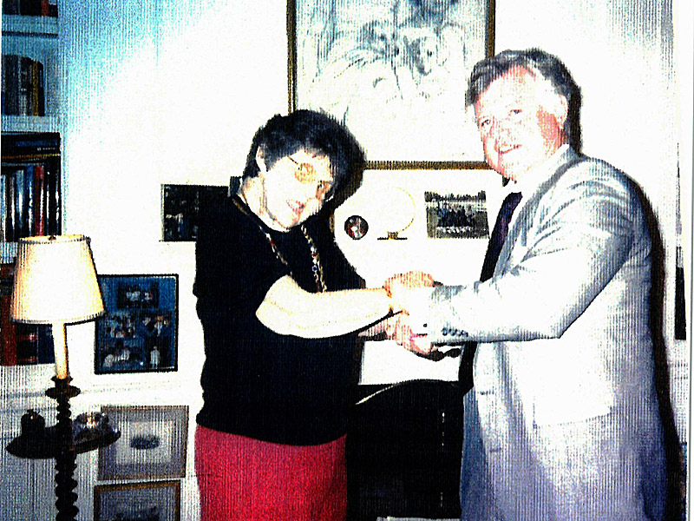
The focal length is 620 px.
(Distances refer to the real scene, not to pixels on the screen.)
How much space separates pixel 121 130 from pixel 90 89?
0.10 m

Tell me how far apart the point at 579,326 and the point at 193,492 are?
0.92 m

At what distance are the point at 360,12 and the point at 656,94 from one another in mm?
709

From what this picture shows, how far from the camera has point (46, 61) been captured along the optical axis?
1270 millimetres

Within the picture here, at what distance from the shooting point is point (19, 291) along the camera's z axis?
125 cm

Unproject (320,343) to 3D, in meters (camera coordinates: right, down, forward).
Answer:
(-0.06, 0.18, 1.38)

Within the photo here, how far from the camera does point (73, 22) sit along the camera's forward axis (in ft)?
4.21

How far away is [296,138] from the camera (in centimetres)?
136

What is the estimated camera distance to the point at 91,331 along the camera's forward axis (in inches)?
52.0

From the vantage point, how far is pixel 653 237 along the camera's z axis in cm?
143

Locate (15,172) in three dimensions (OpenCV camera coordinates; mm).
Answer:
(-685, -182, 1289)

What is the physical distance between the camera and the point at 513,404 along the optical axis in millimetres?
1376

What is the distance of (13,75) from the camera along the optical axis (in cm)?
129

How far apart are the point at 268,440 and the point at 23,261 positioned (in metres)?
0.63

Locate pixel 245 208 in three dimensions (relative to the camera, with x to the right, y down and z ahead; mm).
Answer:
(-220, -113, 1361)

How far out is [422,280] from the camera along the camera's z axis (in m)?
1.39

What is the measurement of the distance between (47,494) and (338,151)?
96cm

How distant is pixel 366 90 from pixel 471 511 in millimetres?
971
